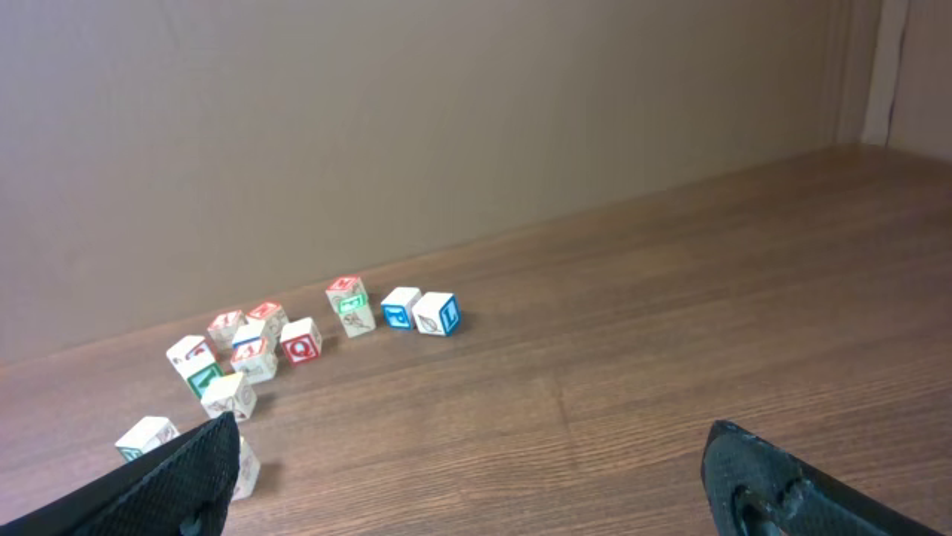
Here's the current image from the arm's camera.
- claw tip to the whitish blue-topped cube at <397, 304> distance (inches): 15
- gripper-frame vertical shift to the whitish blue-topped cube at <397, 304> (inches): 6 down
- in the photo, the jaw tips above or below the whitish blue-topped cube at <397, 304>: below
